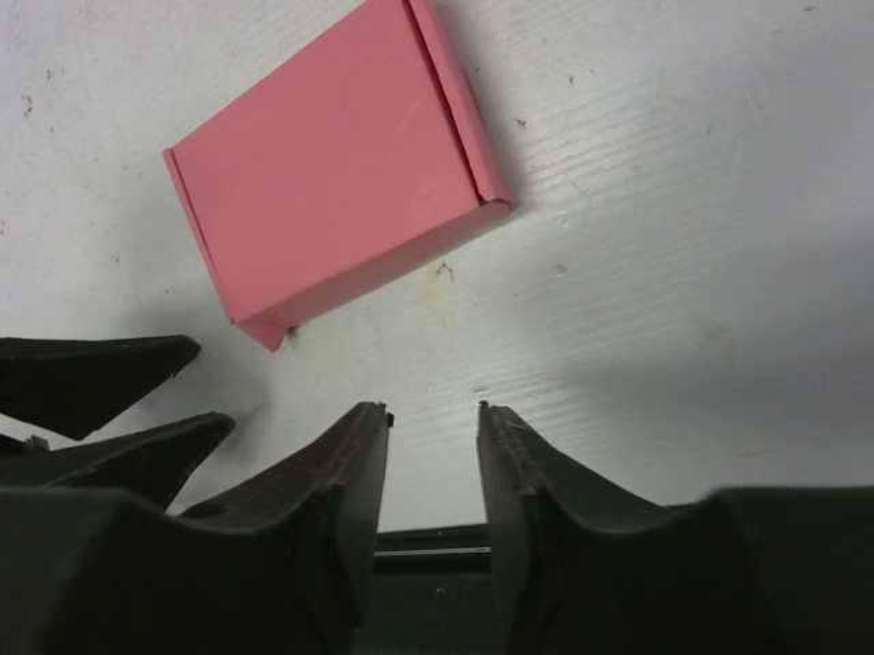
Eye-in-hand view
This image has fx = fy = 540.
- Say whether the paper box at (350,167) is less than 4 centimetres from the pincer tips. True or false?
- False.
